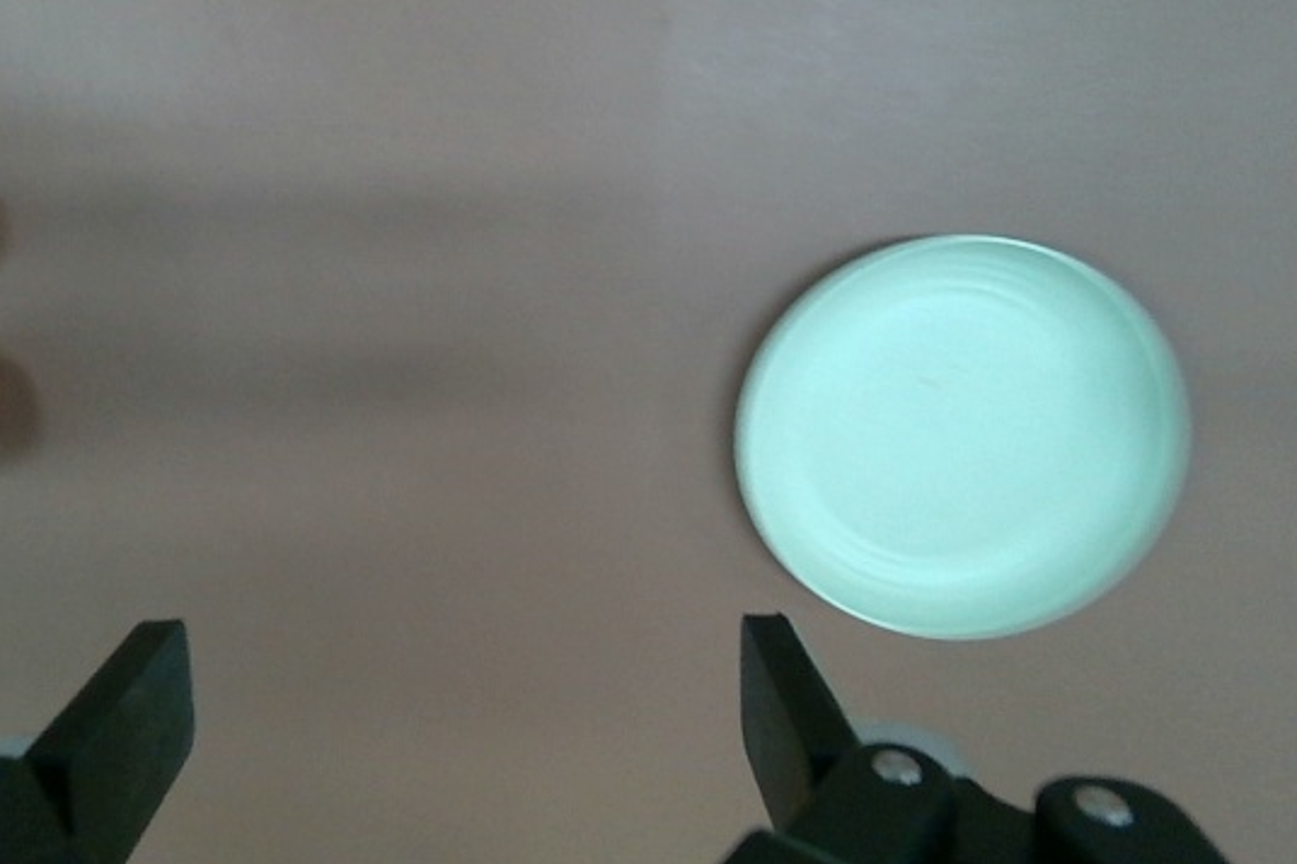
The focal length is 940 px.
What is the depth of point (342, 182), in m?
0.530
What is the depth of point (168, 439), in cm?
57.0
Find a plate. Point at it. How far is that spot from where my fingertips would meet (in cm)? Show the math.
Where the fingertips would meet: pixel (467, 635), depth ≈ 16.4 cm
Plate: pixel (966, 410), depth ≈ 50.9 cm
Forward = object depth - fingertip depth = 50.9 - 16.4 = 34.5 cm
Right of the fingertips ≈ 25.0 cm
Down from the fingertips ≈ 0.4 cm
Straight-line distance = √(forward² + right² + down²) = √(34.5² + 25.0² + 0.4²) = 42.6 cm
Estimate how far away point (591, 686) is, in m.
0.568
